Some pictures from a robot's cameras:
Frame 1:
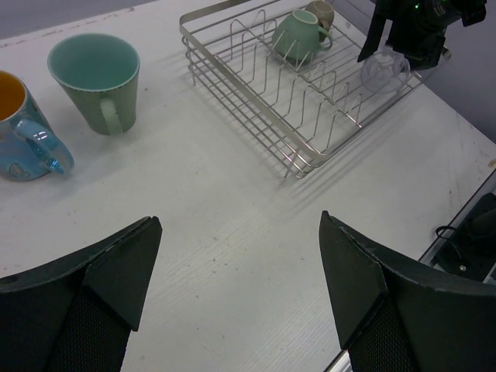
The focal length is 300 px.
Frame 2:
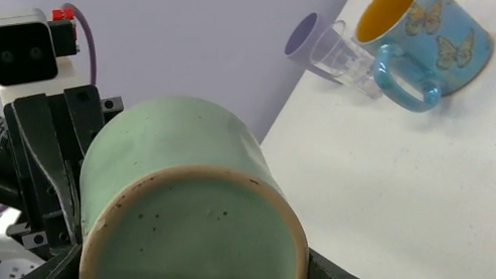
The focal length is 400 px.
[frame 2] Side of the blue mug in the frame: right.
